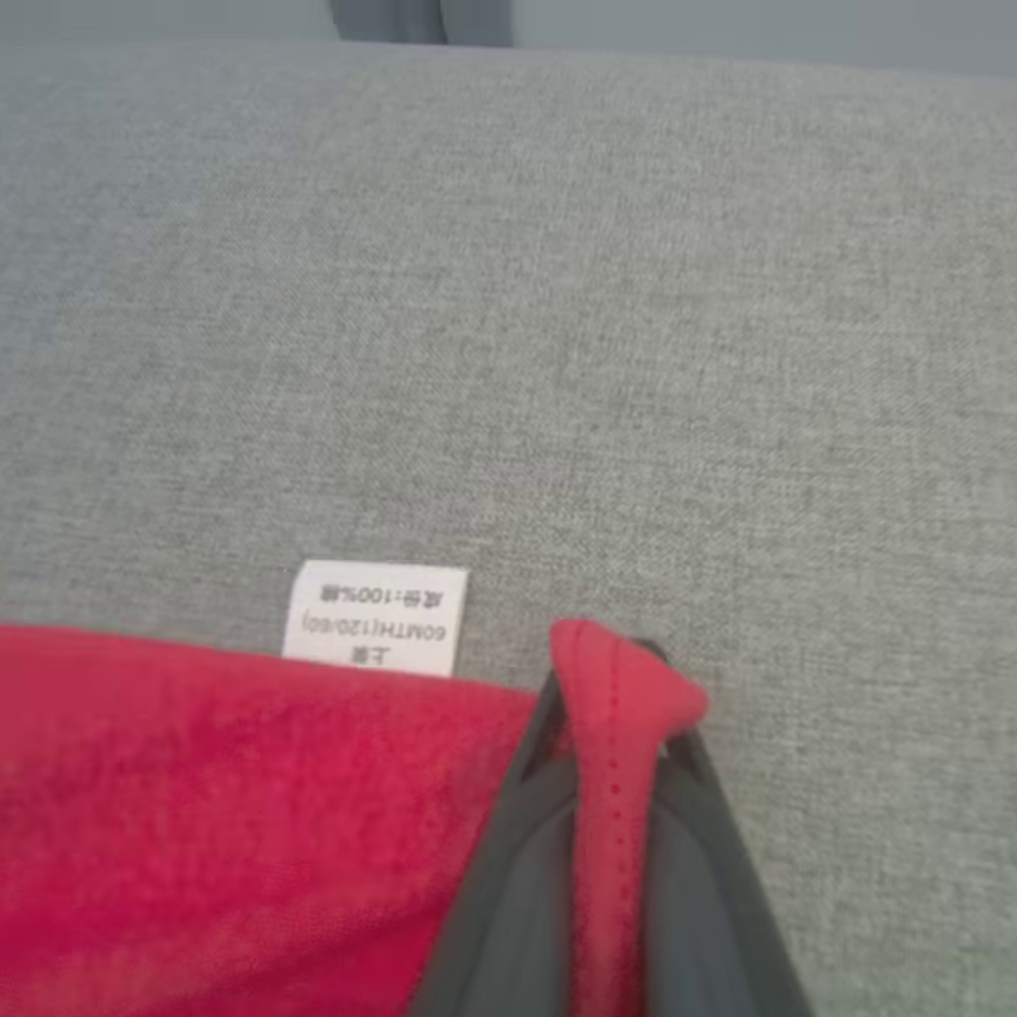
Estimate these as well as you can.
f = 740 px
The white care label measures 16 millimetres across.
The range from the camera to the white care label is 110 millimetres.
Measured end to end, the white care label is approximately 26 millimetres.
